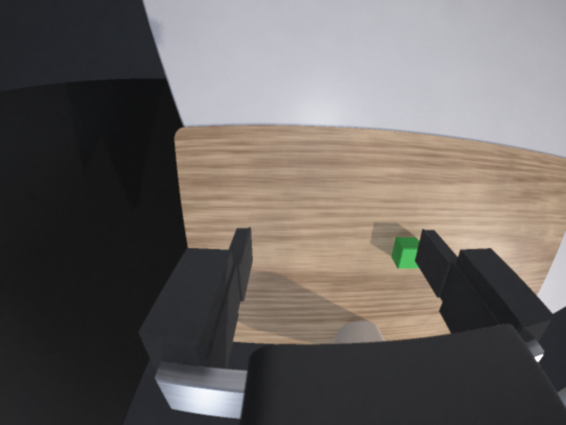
Question: End effector frame, image vertical: up or down toward the cube?
Answer: down

Question: Gripper vs the point at (389,133) in the camera picture: move up or move down to point straight at it?
Answer: up

Question: Is the cube on the left or right of the gripper as seen in the photo?
Answer: right

Question: Estimate the distance from the camera to the point at (279,198). Report lengths in centimetres. Just the number.
Answer: 24.5

Question: Left or right: which way must the jaws travel to line up with the point at (389,133)?
Answer: right

Question: Report the horizontal and vertical correction that brings the gripper in line with the point at (347,150). Report lengths in centimetres.
Answer: right: 2.4, up: 1.5

